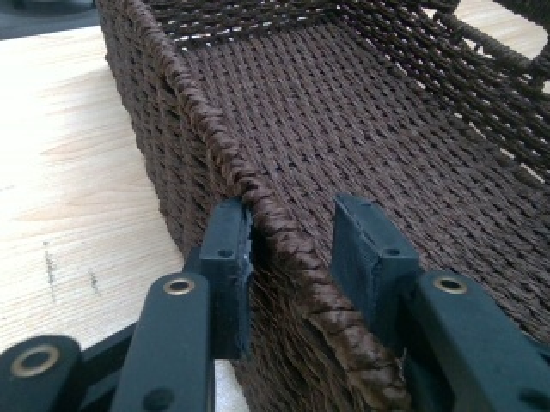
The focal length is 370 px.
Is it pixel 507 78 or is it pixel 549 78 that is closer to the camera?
pixel 549 78

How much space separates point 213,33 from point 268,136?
12.8 centimetres

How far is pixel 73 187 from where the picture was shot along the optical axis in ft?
0.790

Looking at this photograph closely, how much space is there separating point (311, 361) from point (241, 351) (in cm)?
1.6

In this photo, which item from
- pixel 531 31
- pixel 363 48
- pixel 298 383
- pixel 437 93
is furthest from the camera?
pixel 531 31

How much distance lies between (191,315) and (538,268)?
22.8 cm

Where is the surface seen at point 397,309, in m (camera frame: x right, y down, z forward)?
(0.026, 0.022, 0.080)

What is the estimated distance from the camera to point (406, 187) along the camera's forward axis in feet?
0.822

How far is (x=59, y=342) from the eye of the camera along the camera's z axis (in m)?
0.059

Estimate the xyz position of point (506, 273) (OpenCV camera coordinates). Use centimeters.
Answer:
(12.9, 3.8, 21.5)

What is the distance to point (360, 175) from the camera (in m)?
0.255

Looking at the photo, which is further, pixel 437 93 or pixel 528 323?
pixel 437 93

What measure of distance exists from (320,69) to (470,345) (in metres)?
0.303

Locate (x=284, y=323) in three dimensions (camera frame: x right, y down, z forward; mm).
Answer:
(2, 29, 91)

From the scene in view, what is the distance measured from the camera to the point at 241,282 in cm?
7.5

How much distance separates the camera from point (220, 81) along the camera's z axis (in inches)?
11.84

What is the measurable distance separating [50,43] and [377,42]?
31.5 cm

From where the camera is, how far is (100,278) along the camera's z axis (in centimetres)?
20.1

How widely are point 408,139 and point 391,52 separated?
4.29 inches

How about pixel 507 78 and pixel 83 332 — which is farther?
pixel 507 78

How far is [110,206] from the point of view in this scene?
0.234 m

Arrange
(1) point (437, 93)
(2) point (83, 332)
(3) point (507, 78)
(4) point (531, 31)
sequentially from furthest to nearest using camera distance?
(4) point (531, 31), (1) point (437, 93), (3) point (507, 78), (2) point (83, 332)

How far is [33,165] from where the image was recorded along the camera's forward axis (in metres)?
0.249
